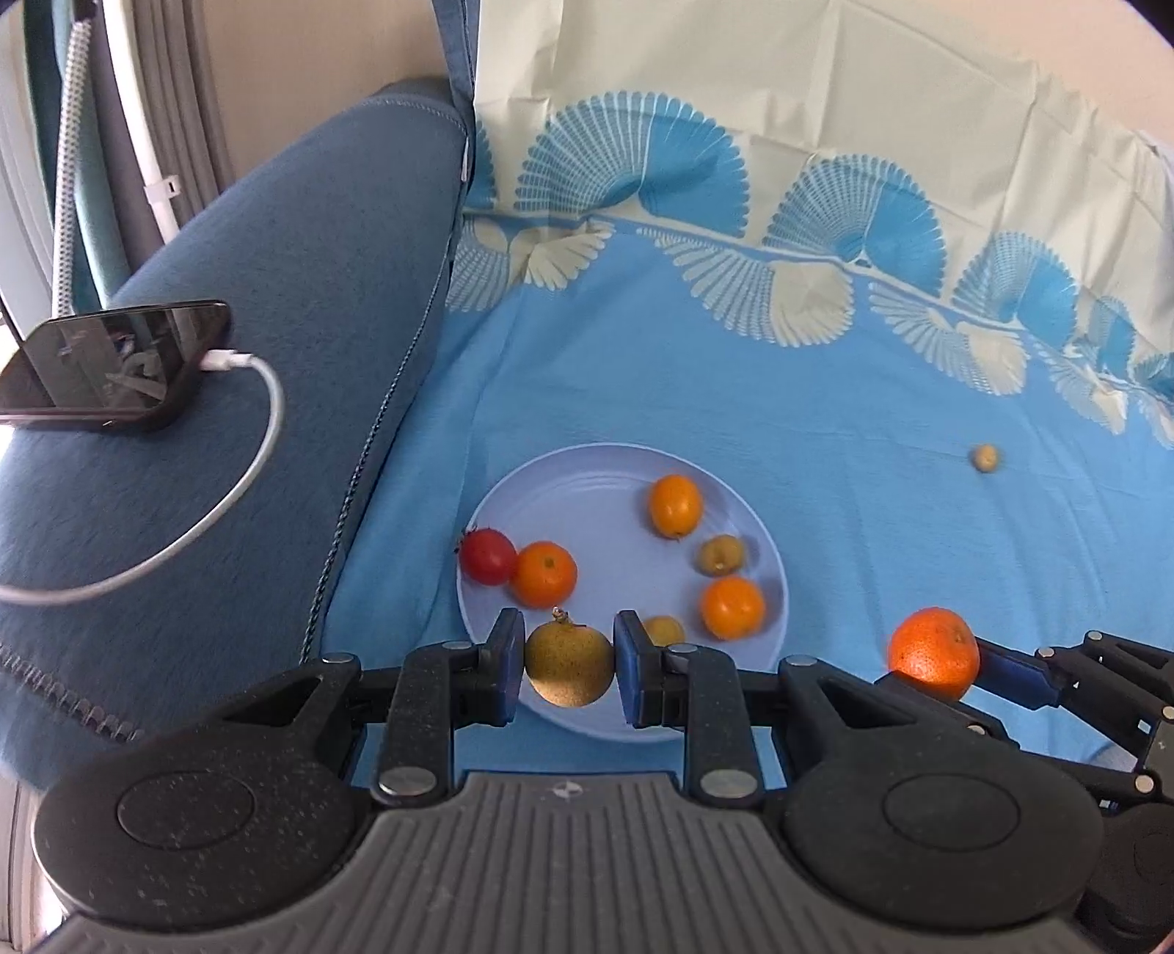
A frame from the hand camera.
Q1. For which would a laser rangefinder at the camera measure a longer light flight time: the fruit at (569, 657) or the small red tomato at (486, 551)?
A1. the small red tomato

Q2. Would `dist(the small red tomato at (486, 551)) > dist(the fruit at (569, 657))` evaluate to true, with dist measured from the camera?
A2. yes

